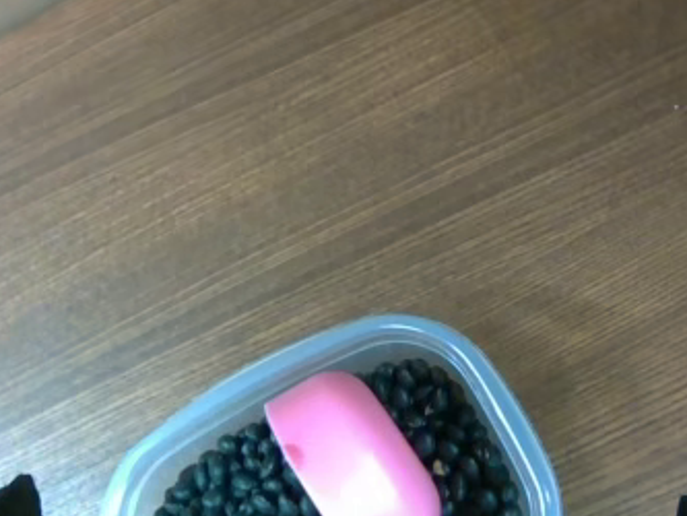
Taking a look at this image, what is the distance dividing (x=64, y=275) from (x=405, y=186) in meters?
0.189

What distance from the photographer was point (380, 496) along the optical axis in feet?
0.700

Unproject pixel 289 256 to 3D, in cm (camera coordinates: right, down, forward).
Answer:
(-2.7, 0.0, 34.0)

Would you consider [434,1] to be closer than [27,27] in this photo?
Yes

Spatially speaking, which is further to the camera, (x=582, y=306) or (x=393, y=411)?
(x=582, y=306)

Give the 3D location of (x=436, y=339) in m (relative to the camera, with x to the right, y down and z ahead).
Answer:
(0.034, 0.029, 0.239)

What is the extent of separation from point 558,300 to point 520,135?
0.085 meters

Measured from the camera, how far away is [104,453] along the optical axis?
0.332m

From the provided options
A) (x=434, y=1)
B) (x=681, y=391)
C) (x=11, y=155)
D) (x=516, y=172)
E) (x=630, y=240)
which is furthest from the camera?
(x=11, y=155)

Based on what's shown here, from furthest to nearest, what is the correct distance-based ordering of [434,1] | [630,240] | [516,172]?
[434,1] > [516,172] > [630,240]

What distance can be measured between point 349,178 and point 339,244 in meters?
0.036

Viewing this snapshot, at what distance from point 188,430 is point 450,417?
0.100 metres

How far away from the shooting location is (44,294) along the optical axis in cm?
36.6

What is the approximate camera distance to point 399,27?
364mm

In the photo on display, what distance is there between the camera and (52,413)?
1.130 feet

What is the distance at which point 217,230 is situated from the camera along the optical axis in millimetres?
353

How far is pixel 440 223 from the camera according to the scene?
1.072 feet

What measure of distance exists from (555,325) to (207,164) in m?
0.199

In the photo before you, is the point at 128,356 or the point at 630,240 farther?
the point at 128,356

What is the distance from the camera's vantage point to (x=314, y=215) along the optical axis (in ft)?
1.125

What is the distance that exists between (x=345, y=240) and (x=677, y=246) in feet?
0.509

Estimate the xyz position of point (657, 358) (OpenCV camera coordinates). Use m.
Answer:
(0.138, 0.044, 0.287)

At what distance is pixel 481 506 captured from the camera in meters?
0.243
